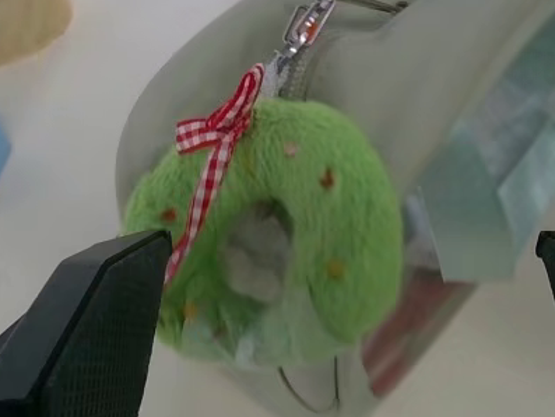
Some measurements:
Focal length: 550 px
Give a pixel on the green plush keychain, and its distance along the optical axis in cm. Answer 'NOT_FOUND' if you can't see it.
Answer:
(x=280, y=230), 12.6 centimetres
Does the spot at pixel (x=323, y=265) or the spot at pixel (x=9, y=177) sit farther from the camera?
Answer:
The spot at pixel (x=9, y=177)
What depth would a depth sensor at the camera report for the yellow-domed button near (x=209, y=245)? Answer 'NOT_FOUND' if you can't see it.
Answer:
NOT_FOUND
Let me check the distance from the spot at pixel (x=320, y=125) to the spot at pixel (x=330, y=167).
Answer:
0.9 centimetres
